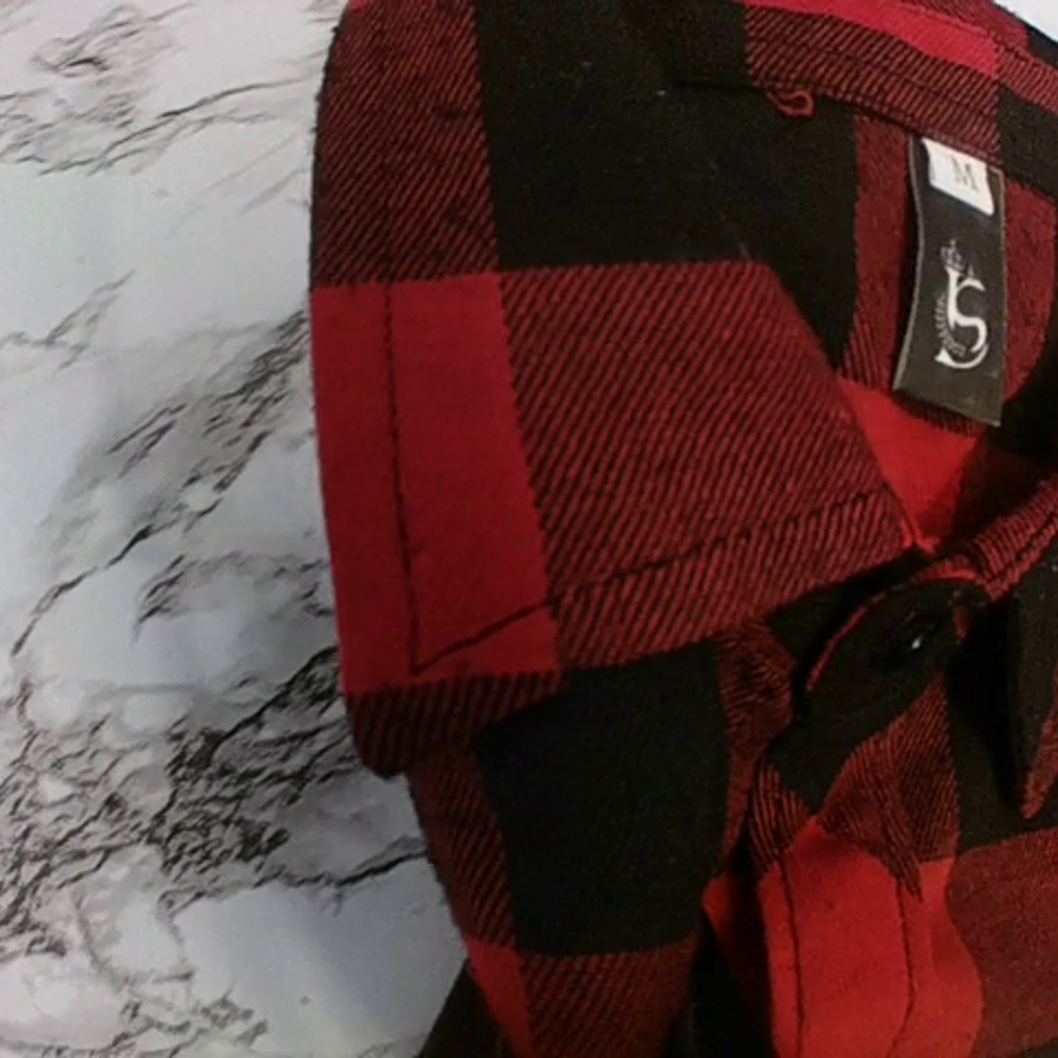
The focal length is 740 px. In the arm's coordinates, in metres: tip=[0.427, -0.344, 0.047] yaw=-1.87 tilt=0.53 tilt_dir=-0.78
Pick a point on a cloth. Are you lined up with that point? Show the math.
Cloth: at (770, 649)
Spot straight below the gripper: (549, 846)
Offset right in the picture ≈ 0.013 m
Offset up in the picture ≈ 0.042 m
Picture right, in the arm's axes = (cos(yaw), sin(yaw)) = (cos(-1.87), sin(-1.87)) = (-0.295, -0.956)
Picture up, in the arm's axes = (-sin(yaw), cos(yaw)) = (0.956, -0.295)
Move = offset right · picture right + offset up · picture up = 0.013 · (-0.295, -0.956) + 0.042 · (0.956, -0.295) = (0.036, -0.025) m
New position = tip + move = (0.427, -0.344) + (0.036, -0.025) = (0.463, -0.369) m
Distance to move = √(0.036² + (-0.025)²) = 0.044 m
Lined up (within 0.02 m)? 0.044 ≥ 0.02, so no
